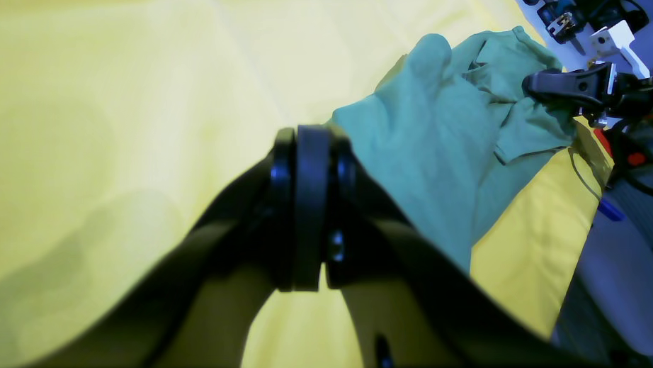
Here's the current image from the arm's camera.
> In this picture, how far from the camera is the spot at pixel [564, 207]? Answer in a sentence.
The spot at pixel [564, 207] sits 48.8 centimeters from the camera.
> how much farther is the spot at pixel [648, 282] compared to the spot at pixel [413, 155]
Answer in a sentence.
How much farther the spot at pixel [648, 282] is than the spot at pixel [413, 155] from the camera: 100.7 centimeters.
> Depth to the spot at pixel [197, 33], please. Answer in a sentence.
In this image, the depth of the spot at pixel [197, 33] is roughly 25.1 centimeters.
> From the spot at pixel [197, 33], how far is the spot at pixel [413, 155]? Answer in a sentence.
The spot at pixel [197, 33] and the spot at pixel [413, 155] are 18.3 centimeters apart.
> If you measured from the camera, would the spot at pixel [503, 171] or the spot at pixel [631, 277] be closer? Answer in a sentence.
In the depth comparison of the spot at pixel [503, 171] and the spot at pixel [631, 277], the closer one is the spot at pixel [503, 171].
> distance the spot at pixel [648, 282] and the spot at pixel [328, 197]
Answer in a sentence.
The actual distance between the spot at pixel [648, 282] and the spot at pixel [328, 197] is close to 164.4 centimeters.
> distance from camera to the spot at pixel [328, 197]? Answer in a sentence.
The camera is separated from the spot at pixel [328, 197] by 9.7 centimeters.
